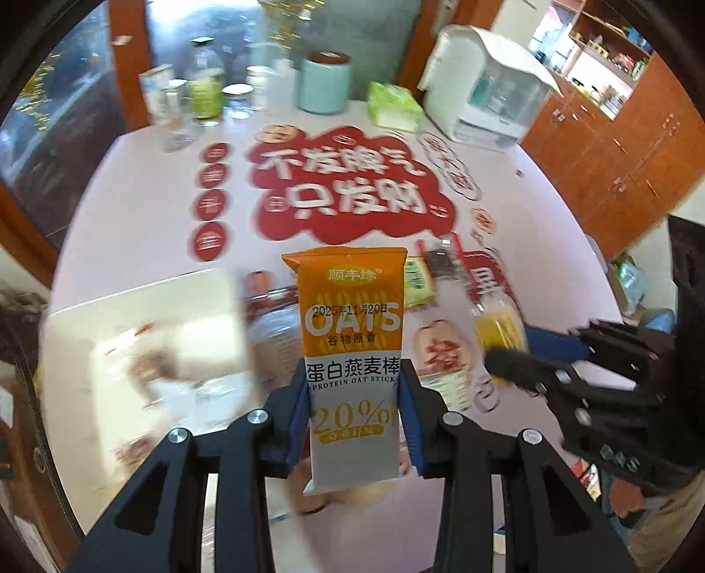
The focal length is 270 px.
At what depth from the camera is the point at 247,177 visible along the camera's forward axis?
1.217ft

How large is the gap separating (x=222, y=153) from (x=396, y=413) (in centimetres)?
47.8

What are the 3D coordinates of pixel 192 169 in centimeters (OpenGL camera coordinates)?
(-26.7, 21.8, -36.2)

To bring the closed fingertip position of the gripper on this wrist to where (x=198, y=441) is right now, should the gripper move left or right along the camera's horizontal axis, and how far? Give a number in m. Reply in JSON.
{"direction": "left", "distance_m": 0.048}

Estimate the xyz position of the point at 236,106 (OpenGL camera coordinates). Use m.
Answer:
(-0.237, 0.402, -0.422)

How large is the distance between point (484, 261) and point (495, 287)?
4.5 cm

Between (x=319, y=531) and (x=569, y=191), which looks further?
(x=569, y=191)

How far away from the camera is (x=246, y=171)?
376 mm

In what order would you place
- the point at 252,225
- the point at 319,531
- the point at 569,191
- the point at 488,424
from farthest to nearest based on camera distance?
the point at 569,191
the point at 252,225
the point at 488,424
the point at 319,531

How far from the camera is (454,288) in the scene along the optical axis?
1.155 ft

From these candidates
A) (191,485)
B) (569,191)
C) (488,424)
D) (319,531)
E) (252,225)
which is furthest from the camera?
(569,191)

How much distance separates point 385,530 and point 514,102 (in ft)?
2.695

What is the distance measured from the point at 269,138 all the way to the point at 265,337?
385mm

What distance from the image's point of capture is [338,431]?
0.107 meters

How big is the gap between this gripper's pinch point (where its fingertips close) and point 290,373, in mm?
114

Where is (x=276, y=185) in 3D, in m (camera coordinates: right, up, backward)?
(-0.111, 0.170, -0.371)

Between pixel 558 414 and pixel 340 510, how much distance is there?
23.2cm

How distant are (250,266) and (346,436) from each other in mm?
256

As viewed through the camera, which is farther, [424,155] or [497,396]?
[424,155]

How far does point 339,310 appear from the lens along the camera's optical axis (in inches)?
4.09

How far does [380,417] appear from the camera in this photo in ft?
0.362

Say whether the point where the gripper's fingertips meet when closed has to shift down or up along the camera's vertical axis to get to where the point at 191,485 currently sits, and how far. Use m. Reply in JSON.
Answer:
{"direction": "down", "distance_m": 0.017}

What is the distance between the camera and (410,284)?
0.322 m

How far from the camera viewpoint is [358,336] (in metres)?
0.106

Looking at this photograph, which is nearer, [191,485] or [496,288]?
[191,485]

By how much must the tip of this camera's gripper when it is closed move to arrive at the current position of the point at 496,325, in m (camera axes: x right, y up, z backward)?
(0.085, 0.019, -0.010)

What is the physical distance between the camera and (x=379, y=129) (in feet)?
1.614
